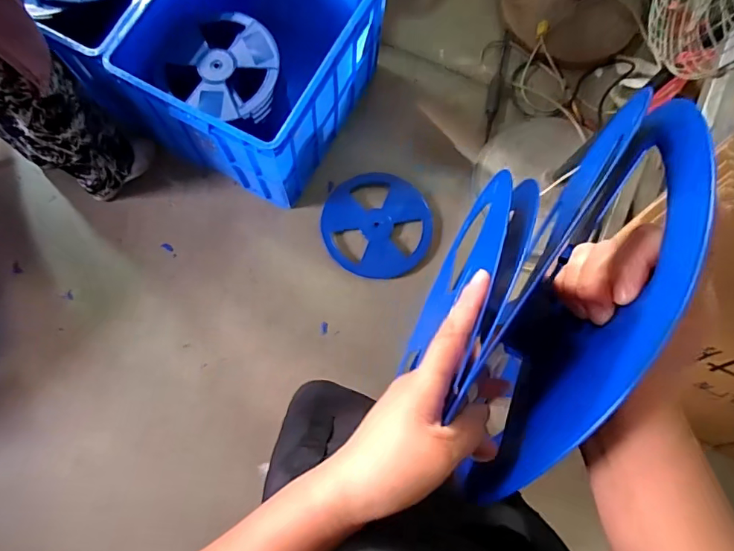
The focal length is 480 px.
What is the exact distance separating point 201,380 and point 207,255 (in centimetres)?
35.4

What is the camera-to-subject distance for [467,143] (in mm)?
1421

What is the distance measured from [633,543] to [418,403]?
14.1cm

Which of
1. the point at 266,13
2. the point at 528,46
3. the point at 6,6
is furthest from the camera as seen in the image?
the point at 528,46

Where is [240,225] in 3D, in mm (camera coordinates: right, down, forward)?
(-373, -146, 1360)

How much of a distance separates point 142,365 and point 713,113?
4.894 feet

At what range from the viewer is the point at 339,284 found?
4.393 ft

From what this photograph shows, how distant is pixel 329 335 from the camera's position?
1.330 meters

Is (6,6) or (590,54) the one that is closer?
(6,6)

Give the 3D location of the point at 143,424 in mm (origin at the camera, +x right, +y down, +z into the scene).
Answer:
(-655, 431, 1341)

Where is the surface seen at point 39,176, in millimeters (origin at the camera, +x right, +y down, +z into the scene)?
(-944, -285, 1298)

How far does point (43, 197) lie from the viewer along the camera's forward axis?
130.7 centimetres

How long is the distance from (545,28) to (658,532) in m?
1.490

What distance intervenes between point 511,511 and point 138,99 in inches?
46.32

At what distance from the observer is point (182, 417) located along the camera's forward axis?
129.7cm

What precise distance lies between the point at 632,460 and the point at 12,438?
168.2 centimetres

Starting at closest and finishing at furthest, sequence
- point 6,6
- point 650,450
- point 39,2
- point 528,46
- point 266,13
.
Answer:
point 650,450 → point 6,6 → point 39,2 → point 266,13 → point 528,46

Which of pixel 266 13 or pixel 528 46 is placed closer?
pixel 266 13

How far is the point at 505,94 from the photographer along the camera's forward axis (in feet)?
4.790

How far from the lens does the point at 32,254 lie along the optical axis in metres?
1.303

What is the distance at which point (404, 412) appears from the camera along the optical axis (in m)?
0.291

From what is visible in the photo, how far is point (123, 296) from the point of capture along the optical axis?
4.334ft

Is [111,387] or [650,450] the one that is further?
[111,387]
